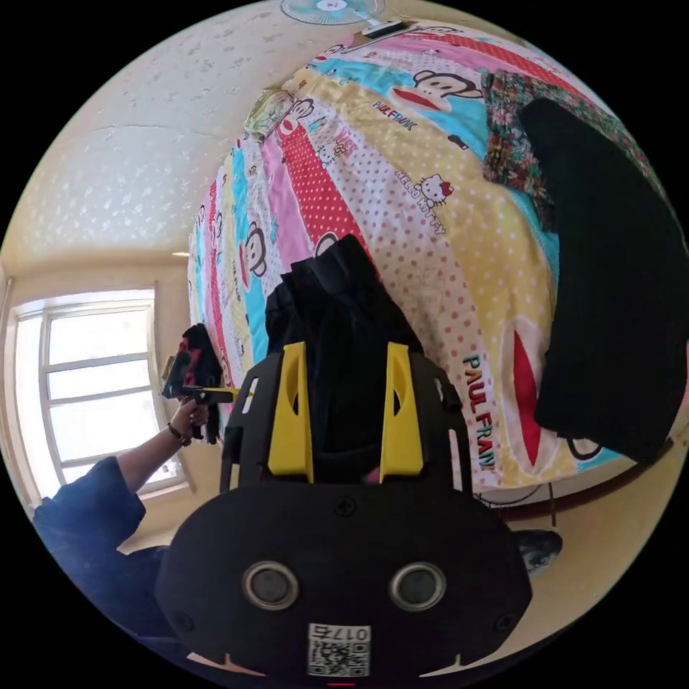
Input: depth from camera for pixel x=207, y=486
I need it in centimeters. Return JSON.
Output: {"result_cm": 116.8}
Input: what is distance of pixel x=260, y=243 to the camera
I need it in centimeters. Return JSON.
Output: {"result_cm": 46.1}
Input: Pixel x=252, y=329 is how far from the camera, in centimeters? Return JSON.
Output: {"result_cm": 51.2}
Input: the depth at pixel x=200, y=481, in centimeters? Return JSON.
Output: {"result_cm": 115.2}
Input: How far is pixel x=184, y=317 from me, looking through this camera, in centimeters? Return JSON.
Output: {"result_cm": 134.5}
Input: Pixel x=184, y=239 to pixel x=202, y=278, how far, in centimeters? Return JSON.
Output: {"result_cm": 80.0}
